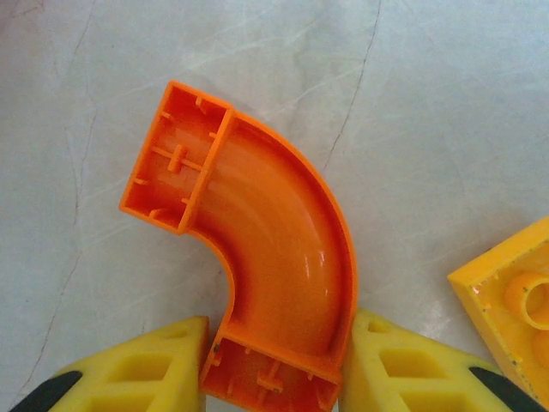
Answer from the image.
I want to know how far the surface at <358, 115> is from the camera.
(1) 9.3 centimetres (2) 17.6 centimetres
1
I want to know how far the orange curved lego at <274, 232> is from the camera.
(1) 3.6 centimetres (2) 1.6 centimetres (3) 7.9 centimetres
3
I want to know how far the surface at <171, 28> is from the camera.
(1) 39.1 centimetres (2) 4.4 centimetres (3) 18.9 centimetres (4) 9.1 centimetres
4
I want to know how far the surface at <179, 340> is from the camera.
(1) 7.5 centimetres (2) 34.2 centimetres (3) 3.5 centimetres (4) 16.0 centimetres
1
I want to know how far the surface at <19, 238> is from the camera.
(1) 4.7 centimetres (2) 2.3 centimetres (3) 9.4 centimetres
3
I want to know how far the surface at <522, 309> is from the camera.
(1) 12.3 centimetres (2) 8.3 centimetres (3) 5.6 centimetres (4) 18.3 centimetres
2
